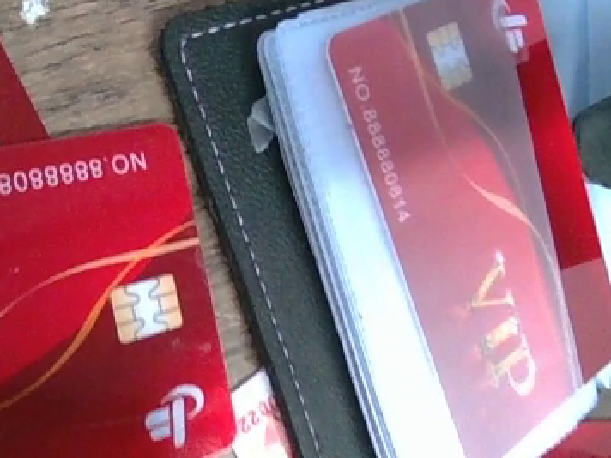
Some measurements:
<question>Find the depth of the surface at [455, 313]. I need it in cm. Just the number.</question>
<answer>12.5</answer>
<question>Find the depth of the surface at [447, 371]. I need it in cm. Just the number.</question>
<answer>12.4</answer>
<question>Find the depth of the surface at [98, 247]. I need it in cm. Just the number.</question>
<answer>9.6</answer>
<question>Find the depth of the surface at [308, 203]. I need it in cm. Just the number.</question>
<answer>10.9</answer>
